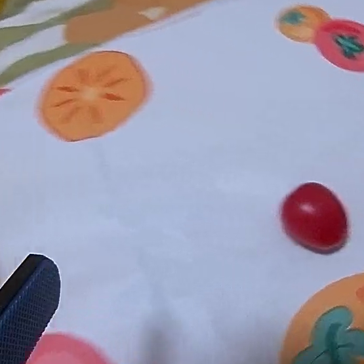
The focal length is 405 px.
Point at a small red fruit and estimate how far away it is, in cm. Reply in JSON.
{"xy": [313, 216], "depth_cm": 18.8}
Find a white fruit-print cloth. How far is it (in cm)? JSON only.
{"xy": [207, 162], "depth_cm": 23.4}
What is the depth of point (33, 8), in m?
0.652
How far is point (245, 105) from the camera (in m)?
0.259
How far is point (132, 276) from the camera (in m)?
0.195
